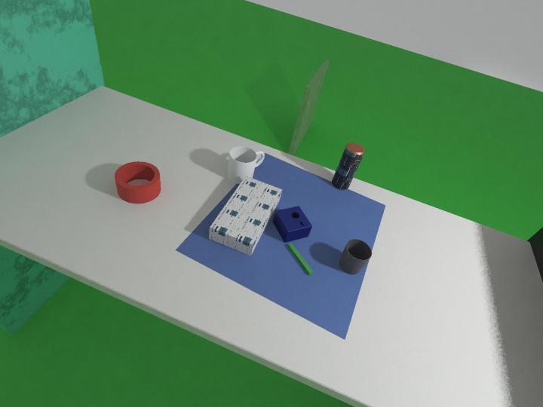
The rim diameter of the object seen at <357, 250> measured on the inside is 5.6 centimetres.
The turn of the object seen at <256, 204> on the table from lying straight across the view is 70°.
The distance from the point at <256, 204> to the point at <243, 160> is 18.5 centimetres.
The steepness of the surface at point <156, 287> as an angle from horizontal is 0°.
